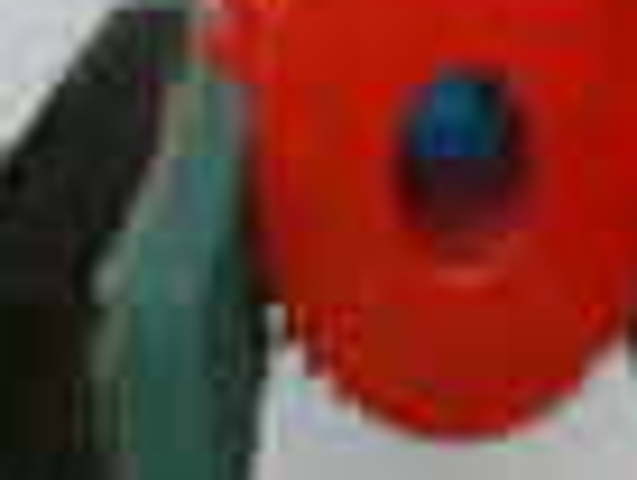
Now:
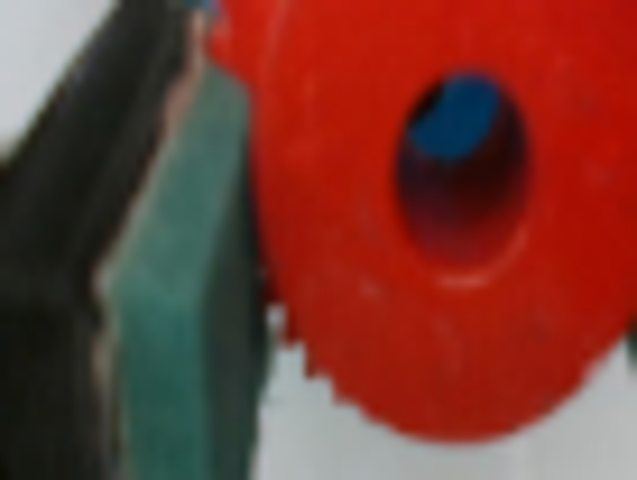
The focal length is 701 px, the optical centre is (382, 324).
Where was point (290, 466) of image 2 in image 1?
[296, 474]
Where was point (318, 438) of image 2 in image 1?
[322, 448]
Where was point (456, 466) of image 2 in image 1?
[454, 474]
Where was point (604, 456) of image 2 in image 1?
[595, 464]
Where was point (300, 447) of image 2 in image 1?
[304, 457]
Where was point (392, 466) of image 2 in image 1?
[392, 474]
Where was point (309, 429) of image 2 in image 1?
[313, 440]
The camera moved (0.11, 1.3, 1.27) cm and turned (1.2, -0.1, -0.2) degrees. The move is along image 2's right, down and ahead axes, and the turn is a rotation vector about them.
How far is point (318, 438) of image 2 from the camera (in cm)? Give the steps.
In image 1: (322, 448)
Lens distortion: small
Without the rotation = (322, 448) rotated by (-1.2, 0.1, 0.2) degrees = (323, 463)
Shift in y = 463 - 438 = 25 px
Pixels from centre = 463 - 324 = 139 px
Depth = (focal length * move down - pixels from centre * move ahead) / shift = (701 * 1.3 - 139 * 1.27) / 25 = (911.3 - 176.53) / 25 = 734.77 / 25 = 29.4 cm
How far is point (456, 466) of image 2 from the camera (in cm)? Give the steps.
In image 1: (454, 474)
Lens distortion: small
Without the rotation = (454, 474) rotated by (-1.2, 0.1, 0.2) degrees = (455, 490)
Shift in y = 490 - 466 = 24 px
Pixels from centre = 490 - 324 = 166 px
Depth = (focal length * move down - pixels from centre * move ahead) / shift = (701 * 1.3 - 166 * 1.27) / 24 = (911.3 - 210.82) / 24 = 700.48 / 24 = 29.2 cm
